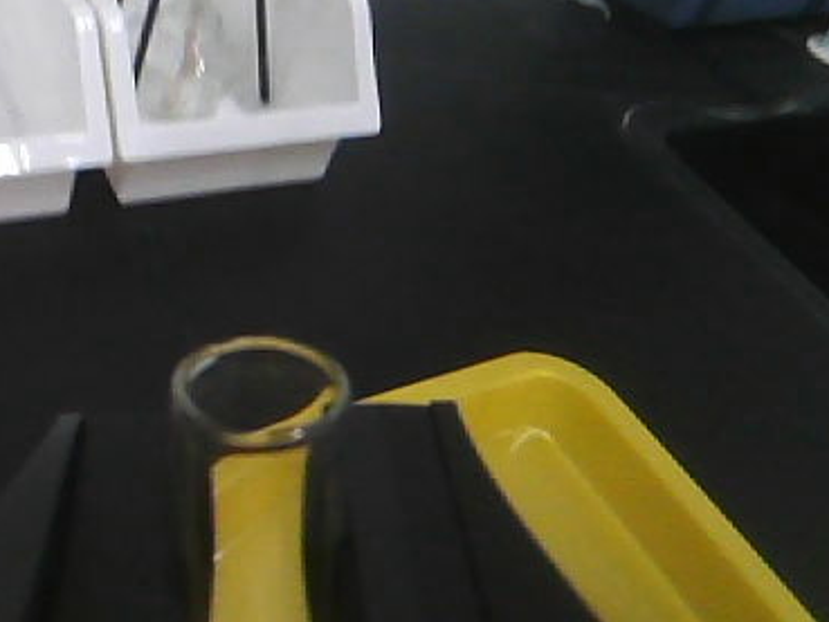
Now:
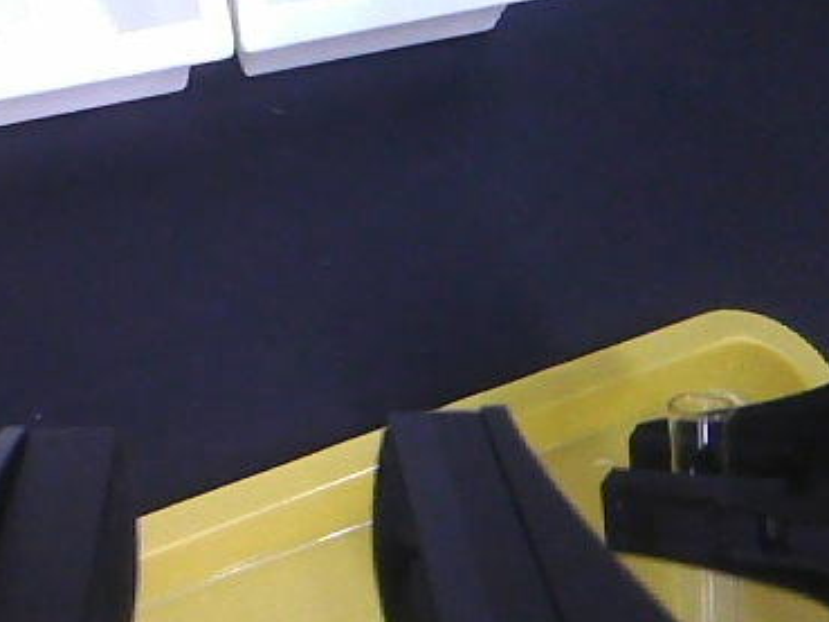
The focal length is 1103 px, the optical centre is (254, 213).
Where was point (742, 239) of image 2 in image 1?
[538, 325]
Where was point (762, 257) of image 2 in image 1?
[556, 337]
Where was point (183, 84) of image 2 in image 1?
[66, 205]
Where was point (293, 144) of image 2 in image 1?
[162, 254]
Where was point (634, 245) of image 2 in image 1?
[452, 328]
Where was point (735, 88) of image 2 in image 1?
[519, 223]
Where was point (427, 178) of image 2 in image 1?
[278, 279]
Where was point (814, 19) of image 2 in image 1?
[573, 180]
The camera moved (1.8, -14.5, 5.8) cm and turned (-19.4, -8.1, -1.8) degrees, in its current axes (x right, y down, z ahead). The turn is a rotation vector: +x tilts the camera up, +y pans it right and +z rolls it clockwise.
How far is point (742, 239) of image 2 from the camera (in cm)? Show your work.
Match in image 1: (538, 325)
Lens distortion: small
With the camera's turn undone = (538, 325) rotated by (19.4, 8.1, 1.8) degrees = (724, -46)
Disparity in y = -46 − 239 = -285 px
Pixels from centre = -46 − 213 = -259 px
Depth = (focal length × move down − pixels from centre × move ahead) / disparity = (1103 × (-14.5) − (-259) × 5.8) / (-285) = (-15993.5 − (-1502.2)) / (-285) = -14491.3 / (-285) = 50.8 cm
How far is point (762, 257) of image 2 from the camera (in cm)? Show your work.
Match in image 1: (556, 337)
Lens distortion: small
With the camera's turn undone = (556, 337) rotated by (19.4, 8.1, 1.8) degrees = (742, -32)
Disparity in y = -32 − 257 = -289 px
Pixels from centre = -32 − 213 = -245 px
Depth = (focal length × move down − pixels from centre × move ahead) / disparity = (1103 × (-14.5) − (-245) × 5.8) / (-289) = (-15993.5 − (-1421)) / (-289) = -14572.5 / (-289) = 50.4 cm
